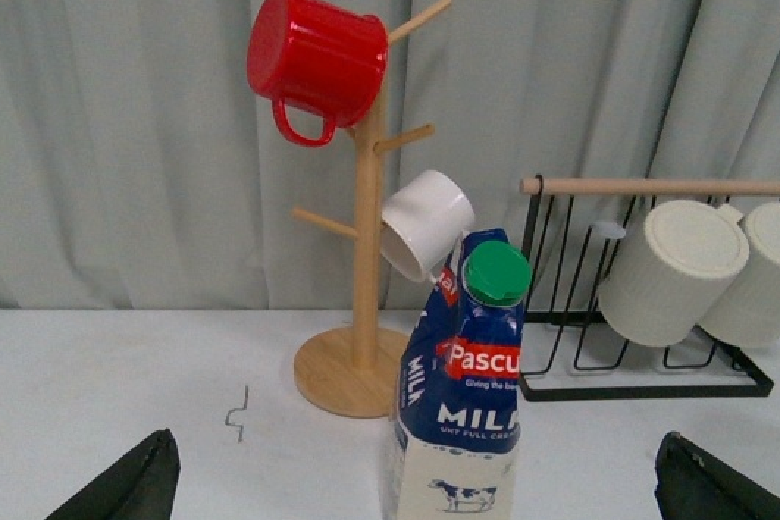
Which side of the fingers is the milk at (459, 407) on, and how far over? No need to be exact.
right 4 cm
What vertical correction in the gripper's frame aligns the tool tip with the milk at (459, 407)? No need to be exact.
down 11 cm
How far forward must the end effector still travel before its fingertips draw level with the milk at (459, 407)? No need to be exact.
15 cm
